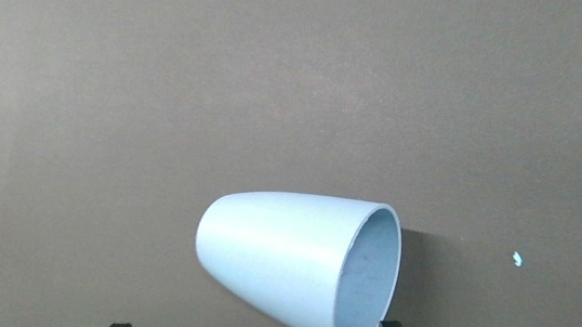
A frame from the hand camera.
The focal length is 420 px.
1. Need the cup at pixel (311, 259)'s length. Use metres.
0.118 metres
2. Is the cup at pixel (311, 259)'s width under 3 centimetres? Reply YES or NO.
NO
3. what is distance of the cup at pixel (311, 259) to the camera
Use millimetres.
196 millimetres
